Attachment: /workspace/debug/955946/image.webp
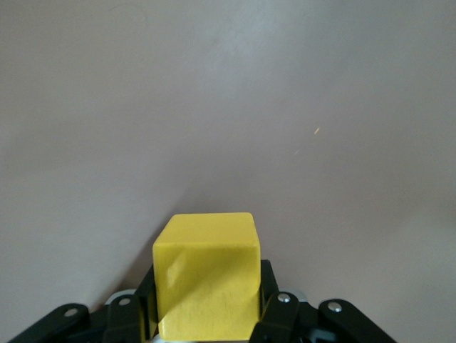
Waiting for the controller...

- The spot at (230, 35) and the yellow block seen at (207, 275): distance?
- I get 0.363 metres.
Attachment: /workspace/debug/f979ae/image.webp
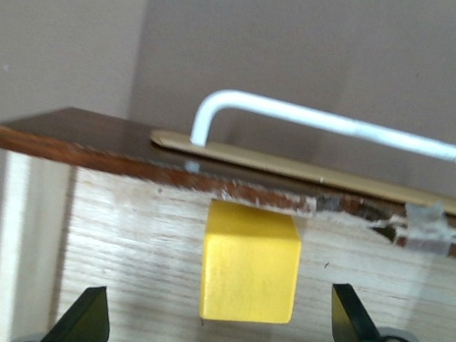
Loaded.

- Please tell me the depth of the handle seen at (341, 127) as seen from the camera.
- Approximately 0.187 metres.
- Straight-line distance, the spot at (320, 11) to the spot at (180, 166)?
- Approximately 0.210 metres.
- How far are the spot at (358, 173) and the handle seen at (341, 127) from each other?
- Roughly 0.171 metres in a straight line.
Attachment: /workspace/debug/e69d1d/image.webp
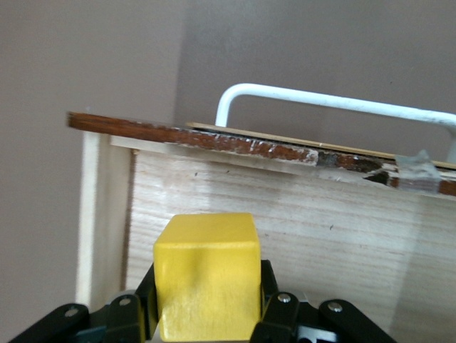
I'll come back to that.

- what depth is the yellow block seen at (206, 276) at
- It's roughly 0.124 metres from the lens.
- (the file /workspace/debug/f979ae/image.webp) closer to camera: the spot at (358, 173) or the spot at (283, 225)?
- Closer: the spot at (283, 225)
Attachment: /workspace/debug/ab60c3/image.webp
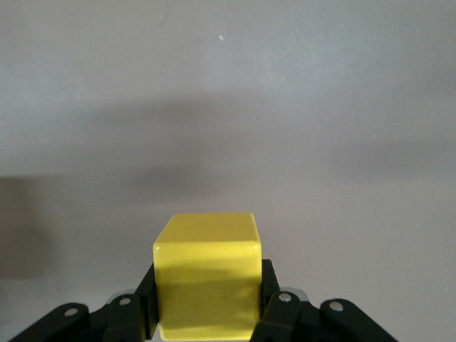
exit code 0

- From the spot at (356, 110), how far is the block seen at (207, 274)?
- It's about 0.316 metres.
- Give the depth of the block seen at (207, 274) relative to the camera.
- Approximately 0.124 metres.
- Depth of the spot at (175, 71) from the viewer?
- Depth: 0.351 metres.
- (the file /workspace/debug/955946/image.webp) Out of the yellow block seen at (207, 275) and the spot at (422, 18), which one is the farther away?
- The farther one is the spot at (422, 18).
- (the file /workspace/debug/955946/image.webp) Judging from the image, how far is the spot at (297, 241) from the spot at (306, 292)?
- Close to 0.099 metres.
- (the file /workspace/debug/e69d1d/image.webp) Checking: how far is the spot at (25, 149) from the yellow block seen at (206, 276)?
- 0.338 metres
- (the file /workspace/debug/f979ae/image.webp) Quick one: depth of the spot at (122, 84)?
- The camera is 0.323 metres from the spot at (122, 84).
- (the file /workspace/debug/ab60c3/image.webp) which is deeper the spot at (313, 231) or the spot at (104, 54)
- Probably the spot at (313, 231).
